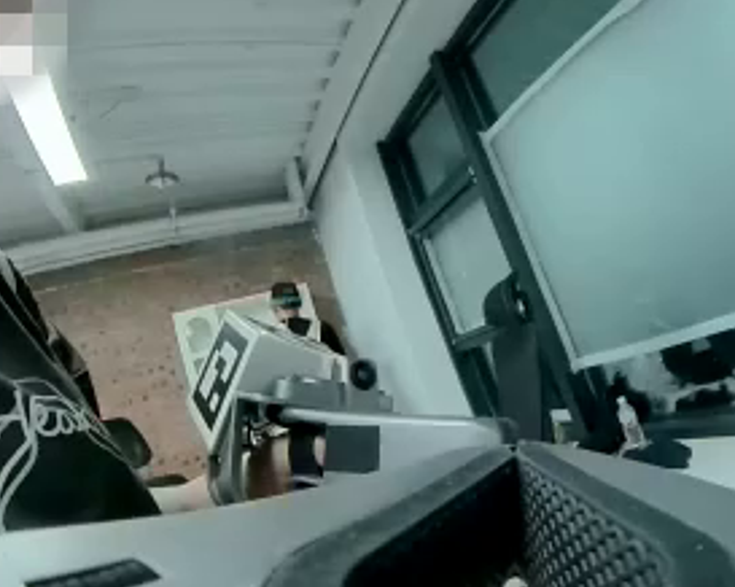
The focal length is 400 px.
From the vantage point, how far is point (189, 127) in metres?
2.663

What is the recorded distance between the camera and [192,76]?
7.318ft

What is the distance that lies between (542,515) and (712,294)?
57.96 inches

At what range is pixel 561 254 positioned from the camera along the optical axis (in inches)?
66.48

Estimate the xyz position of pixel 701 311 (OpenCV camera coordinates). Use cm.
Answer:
(114.4, 9.6, 110.8)

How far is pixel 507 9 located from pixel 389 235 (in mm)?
1615

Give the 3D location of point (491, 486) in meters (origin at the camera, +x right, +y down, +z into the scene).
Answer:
(0.029, 0.051, 0.099)

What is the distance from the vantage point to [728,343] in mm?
1218

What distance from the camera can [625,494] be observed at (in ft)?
0.236

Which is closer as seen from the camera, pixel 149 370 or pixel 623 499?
pixel 623 499

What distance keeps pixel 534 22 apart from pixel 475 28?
0.406m

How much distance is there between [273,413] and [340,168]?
9.915ft

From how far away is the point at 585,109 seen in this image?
53.46 inches

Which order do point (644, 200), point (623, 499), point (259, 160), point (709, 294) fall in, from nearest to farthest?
point (623, 499) → point (709, 294) → point (644, 200) → point (259, 160)

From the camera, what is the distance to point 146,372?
121.47 inches

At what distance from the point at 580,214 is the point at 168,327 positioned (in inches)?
118.54

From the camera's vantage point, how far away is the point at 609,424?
1.569 m

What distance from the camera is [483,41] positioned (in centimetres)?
191.3

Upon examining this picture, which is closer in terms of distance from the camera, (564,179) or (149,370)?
(564,179)

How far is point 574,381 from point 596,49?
58.46 inches

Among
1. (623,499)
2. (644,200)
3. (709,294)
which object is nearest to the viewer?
(623,499)

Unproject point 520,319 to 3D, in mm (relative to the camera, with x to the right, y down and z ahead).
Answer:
(449, 84, 1163)

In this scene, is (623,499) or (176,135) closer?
(623,499)
